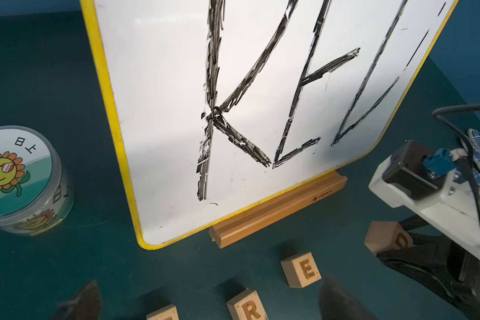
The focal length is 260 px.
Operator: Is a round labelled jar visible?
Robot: yes
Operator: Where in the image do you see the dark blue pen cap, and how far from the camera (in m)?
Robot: no dark blue pen cap visible
